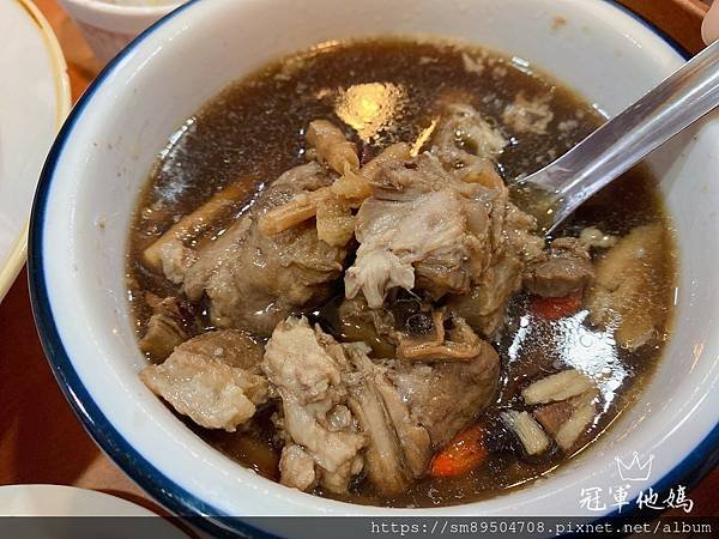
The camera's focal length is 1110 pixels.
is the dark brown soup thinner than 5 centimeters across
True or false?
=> false
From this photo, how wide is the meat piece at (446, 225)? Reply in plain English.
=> Measured across, the meat piece at (446, 225) comes to 4.3 centimeters.
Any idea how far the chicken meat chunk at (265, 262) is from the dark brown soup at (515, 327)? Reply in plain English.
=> The dark brown soup at (515, 327) lies at a distance from the chicken meat chunk at (265, 262) of about 6.3 centimeters.
